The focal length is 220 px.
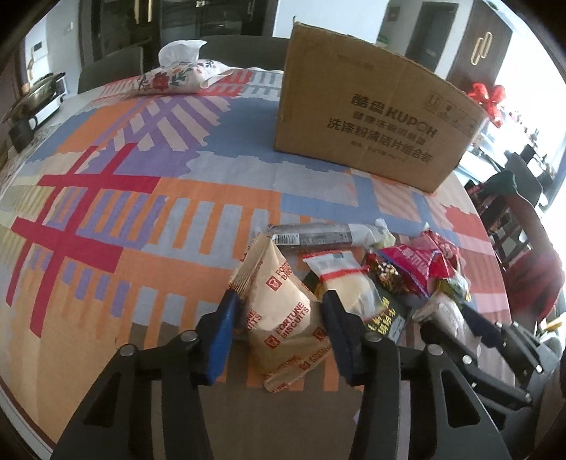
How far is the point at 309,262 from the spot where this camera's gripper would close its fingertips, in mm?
36

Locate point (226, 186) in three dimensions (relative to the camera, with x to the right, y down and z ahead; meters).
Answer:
(-0.052, -0.051, 0.199)

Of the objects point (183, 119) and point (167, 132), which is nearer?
point (167, 132)

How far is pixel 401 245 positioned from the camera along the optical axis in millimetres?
164

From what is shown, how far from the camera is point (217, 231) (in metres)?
0.171

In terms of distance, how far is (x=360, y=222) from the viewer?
199 millimetres

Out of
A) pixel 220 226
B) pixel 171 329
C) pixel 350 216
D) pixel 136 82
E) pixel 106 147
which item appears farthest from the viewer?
pixel 136 82

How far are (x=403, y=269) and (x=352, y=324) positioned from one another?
3.61 inches

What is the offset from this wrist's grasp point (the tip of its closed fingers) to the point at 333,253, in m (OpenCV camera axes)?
(0.041, -0.025, 0.032)

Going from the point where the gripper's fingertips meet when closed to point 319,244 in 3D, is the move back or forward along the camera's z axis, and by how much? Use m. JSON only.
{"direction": "forward", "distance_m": 0.031}

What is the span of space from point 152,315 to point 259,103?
35.0 cm

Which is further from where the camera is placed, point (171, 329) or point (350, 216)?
point (350, 216)

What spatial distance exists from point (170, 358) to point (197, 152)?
0.733ft

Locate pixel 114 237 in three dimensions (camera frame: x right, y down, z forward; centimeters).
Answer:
(-14.7, -0.3, 15.2)

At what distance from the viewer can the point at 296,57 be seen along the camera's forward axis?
0.458 feet

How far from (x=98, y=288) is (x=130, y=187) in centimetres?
11.2

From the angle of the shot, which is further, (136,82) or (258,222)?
(136,82)

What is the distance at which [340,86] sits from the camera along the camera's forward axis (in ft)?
0.519

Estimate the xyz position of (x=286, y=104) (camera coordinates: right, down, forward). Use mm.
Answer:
(6, -134, 184)

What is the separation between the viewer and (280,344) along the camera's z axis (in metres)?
0.100

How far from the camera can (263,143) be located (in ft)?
0.808

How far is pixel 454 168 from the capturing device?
0.201 metres

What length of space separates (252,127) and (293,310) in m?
0.255

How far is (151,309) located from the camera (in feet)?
0.423

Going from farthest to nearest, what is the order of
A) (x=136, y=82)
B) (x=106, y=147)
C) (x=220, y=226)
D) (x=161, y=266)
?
1. (x=136, y=82)
2. (x=106, y=147)
3. (x=220, y=226)
4. (x=161, y=266)

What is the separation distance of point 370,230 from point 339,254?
3.7 centimetres

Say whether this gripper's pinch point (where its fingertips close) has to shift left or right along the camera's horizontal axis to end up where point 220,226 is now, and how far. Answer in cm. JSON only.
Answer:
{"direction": "left", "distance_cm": 4.8}
